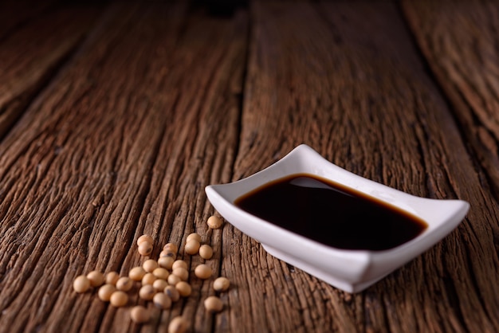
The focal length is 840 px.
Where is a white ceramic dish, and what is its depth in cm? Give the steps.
Location: (318, 252)
Edge pixels: (208, 197), (447, 233)
Span in pixels = √((447 - 208)² + (233 - 197)²) = 242 px
Actual span ≈ 9.6 cm
Depth = focal length × actual span / span in pixels = 840 × 9.6 / 242 = 33.3 cm
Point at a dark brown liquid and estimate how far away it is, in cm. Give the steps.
Location: (332, 213)
Edge pixels: (236, 199), (419, 233)
Span in pixels = √((419 - 236)² + (233 - 199)²) = 186 px
Actual span ≈ 7.8 cm
Depth = focal length × actual span / span in pixels = 840 × 7.8 / 186 = 35.2 cm
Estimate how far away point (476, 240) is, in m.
0.38
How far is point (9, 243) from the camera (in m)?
0.37
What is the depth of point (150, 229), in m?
0.39
